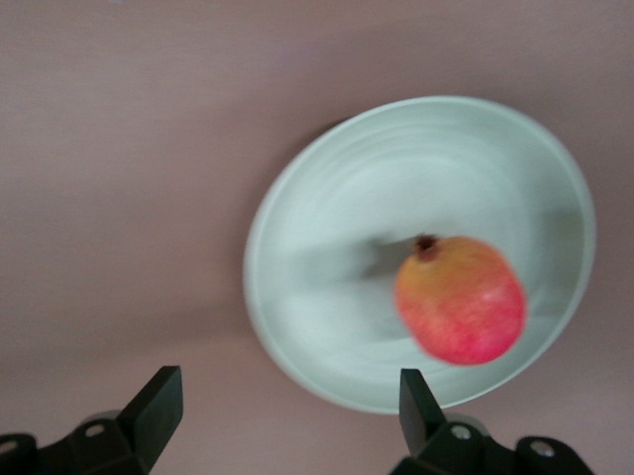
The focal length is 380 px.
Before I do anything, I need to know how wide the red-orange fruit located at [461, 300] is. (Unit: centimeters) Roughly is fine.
7 centimeters
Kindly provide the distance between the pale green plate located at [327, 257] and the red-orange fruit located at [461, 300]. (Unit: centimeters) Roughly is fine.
9 centimeters
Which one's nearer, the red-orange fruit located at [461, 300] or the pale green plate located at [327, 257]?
The red-orange fruit
